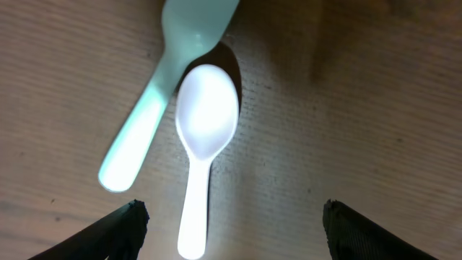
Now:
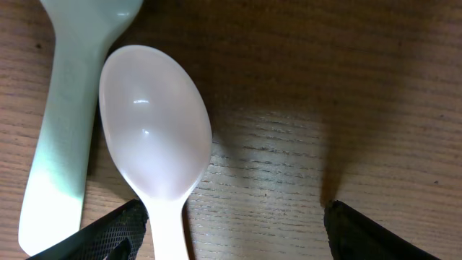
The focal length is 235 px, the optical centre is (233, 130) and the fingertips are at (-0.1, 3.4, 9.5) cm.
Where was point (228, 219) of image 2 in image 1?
[237, 178]
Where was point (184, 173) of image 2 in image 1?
[216, 140]
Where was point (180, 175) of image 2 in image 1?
[212, 142]
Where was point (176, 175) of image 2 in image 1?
[210, 142]
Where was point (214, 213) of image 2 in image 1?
[228, 173]
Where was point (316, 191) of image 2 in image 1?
[298, 166]
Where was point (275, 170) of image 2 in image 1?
[272, 147]
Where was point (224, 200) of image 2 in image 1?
[237, 164]
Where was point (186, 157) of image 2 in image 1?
[220, 130]
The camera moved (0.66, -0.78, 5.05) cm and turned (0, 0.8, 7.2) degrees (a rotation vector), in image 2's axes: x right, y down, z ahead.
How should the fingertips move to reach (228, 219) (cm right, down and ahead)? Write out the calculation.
In image 1: (237, 178)
Lens distortion: small
Corrected for the turn = (237, 178) rotated by (0, -0.8, -7.2) degrees = (240, 177)
Disparity in y = 177 − 219 = -42 px
Pixels from centre = 177 − 130 = 47 px
Depth = (focal length × move down − pixels from centre × move ahead) ÷ disparity = (235 × (-0.78) − 47 × 5.05) ÷ (-42) = (-183.3 − 237.35) ÷ (-42) = -420.65 ÷ (-42) = 10.0 cm
Right of the camera = (x − centre x) × depth ÷ focal length = (228 − 233) × 10.0 ÷ 235 = -0.2 cm
Down from the camera = (y − centre y) × depth ÷ focal length = (219 − 130) × 10.0 ÷ 235 = 3.8 cm
From the fingertips = (right, down, depth) − fingertips = (-0.2, 3.8, 10.0) − (-0.1, 3.4, 9.5) = (-0.1, 0.4, 0.5) cm
Would the fingertips close on that exact spot? yes
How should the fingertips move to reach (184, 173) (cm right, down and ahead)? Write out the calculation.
In image 1: (216, 140)
Lens distortion: small
Corrected for the turn = (216, 140) rotated by (0, -0.8, -7.2) degrees = (214, 142)
Disparity in y = 142 − 173 = -31 px
Pixels from centre = 142 − 130 = 12 px
Depth = (focal length × move down − pixels from centre × move ahead) ÷ disparity = (235 × (-0.78) − 12 × 5.05) ÷ (-31) = (-183.3 − 60.6) ÷ (-31) = -243.9 ÷ (-31) = 7.9 cm
Right of the camera = (x − centre x) × depth ÷ focal length = (184 − 233) × 7.9 ÷ 235 = -1.6 cm
Down from the camera = (y − centre y) × depth ÷ focal length = (173 − 130) × 7.9 ÷ 235 = 1.4 cm
From the fingertips = (right, down, depth) − fingertips = (-1.6, 1.4, 7.9) − (-0.1, 3.4, 9.5) = (-1.5, -2.0, -1.6) cm
Would the fingertips close on that exact spot? no
